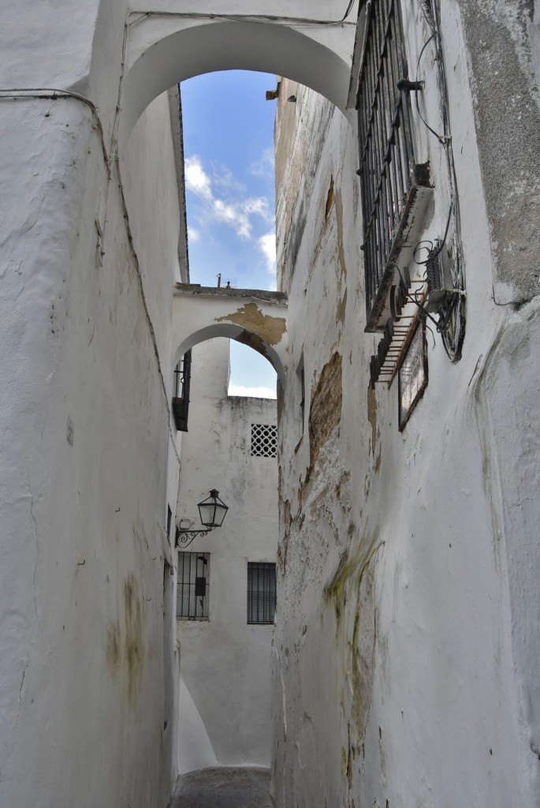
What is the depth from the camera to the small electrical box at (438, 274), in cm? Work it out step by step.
Edges: (438, 244), (439, 312)
True size across the line of sight ≈ 26.6 cm
Apparent size = √((439 - 438)² + (312 - 244)²) = 68 px
Focal length ≈ 760 px
Distance from the camera = focal length · true size / apparent size = 760 · 26.6 / 68 = 297.3 cm
